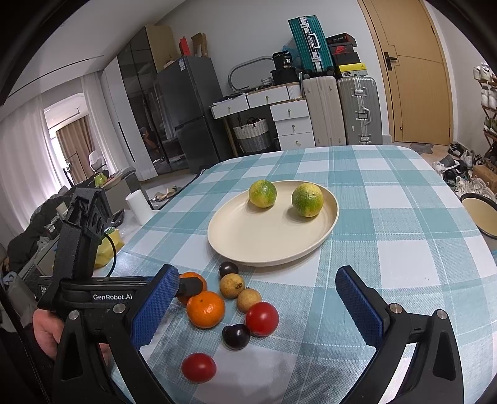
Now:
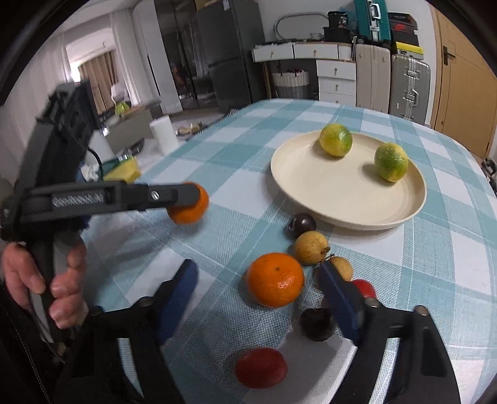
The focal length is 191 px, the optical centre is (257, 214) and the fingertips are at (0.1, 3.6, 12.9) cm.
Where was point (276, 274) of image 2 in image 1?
[201, 304]
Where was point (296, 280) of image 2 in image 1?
[215, 307]
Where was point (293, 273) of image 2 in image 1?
[213, 302]
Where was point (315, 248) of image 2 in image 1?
[229, 285]
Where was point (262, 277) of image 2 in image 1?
[193, 307]
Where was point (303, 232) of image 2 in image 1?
[224, 275]
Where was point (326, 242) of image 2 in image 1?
[240, 280]
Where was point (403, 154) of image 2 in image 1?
[314, 191]
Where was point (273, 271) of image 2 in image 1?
[199, 302]
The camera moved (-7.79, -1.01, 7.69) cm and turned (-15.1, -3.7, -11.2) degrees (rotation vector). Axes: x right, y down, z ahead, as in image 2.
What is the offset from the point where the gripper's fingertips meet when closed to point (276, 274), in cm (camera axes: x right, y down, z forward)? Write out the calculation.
Same point in image 1: (201, 304)
Lens distortion: too large to triangulate
Estimated depth ≈ 13.8 cm
Right of the camera = (x - centre x) · depth / focal length = (276 - 257) · 13.8 / 191 = 1.4 cm
Down from the camera = (y - centre y) · depth / focal length = (274 - 214) · 13.8 / 191 = 4.3 cm
From the fingertips = (right, down, depth) - fingertips = (1.4, 4.3, 13.8) - (0.1, 3.6, 12.9) = (1.3, 0.7, 0.9) cm
Would the fingertips close on that exact spot? maybe
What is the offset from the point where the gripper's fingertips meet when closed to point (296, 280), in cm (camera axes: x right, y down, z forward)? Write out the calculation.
Same point in image 1: (215, 307)
Lens distortion: too large to triangulate
Estimated depth ≈ 13.9 cm
Right of the camera ≈ 3.0 cm
Down from the camera ≈ 5.0 cm
From the fingertips = (right, down, depth) - fingertips = (3.0, 5.0, 13.9) - (0.1, 3.6, 12.9) = (2.9, 1.4, 1.0) cm
Would the fingertips close on that exact spot? maybe
